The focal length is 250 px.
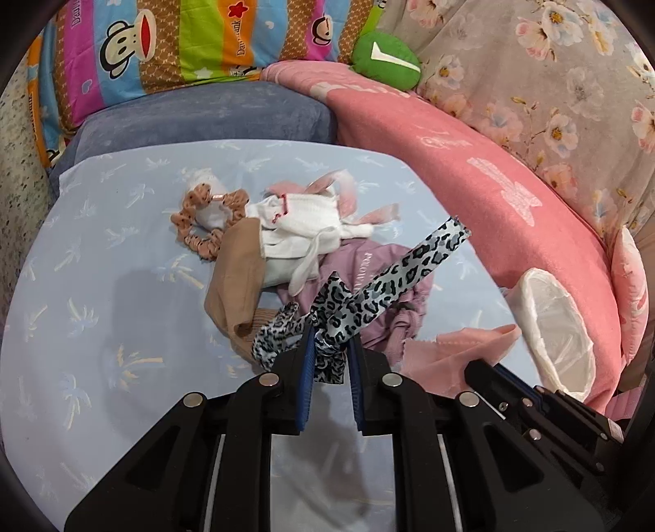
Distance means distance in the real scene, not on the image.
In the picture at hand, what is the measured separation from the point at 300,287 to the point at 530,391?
0.174 m

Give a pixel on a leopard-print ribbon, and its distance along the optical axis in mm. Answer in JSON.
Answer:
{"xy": [393, 278], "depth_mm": 106}

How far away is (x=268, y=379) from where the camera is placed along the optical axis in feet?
0.249

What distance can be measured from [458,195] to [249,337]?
473mm

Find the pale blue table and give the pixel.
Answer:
(102, 287)

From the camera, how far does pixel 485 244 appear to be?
448mm

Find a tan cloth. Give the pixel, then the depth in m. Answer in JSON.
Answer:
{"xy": [238, 282], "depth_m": 0.165}

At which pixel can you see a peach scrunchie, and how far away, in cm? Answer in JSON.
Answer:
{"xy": [201, 229], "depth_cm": 23.4}

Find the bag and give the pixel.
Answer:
(553, 327)

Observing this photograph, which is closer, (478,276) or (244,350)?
(244,350)

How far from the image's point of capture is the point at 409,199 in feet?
1.238

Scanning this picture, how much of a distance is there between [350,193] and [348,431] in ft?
0.746

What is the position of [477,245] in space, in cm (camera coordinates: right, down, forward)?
(29.9, -4.7, 46.2)

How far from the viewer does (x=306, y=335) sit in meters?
0.108

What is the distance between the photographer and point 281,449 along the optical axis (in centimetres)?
14.0

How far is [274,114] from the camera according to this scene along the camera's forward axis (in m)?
0.543

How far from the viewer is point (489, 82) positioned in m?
0.686

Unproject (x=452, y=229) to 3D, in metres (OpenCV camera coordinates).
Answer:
(0.052, -0.017, 0.100)

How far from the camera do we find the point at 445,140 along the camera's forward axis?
541mm

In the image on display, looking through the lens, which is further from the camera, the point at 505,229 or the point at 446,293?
the point at 505,229

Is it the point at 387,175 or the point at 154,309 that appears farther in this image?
the point at 387,175

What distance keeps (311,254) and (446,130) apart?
2.349ft

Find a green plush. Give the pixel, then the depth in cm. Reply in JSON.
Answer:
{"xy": [385, 61], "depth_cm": 85.1}
